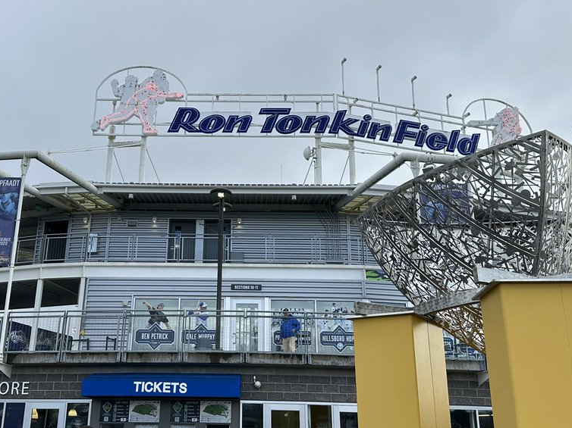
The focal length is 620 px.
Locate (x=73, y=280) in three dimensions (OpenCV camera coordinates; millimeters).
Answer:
(-7456, 2348, 21331)

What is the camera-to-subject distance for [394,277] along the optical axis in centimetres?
774

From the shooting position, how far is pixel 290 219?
864 inches

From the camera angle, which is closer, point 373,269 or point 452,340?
point 452,340

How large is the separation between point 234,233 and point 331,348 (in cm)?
743

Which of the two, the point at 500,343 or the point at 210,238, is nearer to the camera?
the point at 500,343

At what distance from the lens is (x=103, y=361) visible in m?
14.8

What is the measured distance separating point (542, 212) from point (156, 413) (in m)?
11.5

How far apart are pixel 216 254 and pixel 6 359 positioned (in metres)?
8.04

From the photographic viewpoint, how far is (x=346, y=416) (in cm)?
1498

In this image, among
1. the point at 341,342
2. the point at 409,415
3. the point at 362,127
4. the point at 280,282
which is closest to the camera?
the point at 409,415

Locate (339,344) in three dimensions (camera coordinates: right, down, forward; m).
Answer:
(1.30, 3.22, 15.43)

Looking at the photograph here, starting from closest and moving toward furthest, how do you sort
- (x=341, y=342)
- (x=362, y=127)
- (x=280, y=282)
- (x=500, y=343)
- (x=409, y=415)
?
(x=500, y=343)
(x=409, y=415)
(x=341, y=342)
(x=280, y=282)
(x=362, y=127)

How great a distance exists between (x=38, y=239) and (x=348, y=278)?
11.0m

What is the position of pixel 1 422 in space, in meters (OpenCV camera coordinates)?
(-6.93, 5.10, 14.66)

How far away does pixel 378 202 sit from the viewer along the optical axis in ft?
24.3

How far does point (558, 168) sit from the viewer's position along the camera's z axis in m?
5.87

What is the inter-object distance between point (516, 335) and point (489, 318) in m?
0.36

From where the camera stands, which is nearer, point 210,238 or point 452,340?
point 452,340

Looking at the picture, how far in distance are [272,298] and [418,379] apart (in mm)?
13217

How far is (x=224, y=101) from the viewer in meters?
23.9

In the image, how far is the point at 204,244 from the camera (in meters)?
21.5

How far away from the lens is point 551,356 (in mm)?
5080
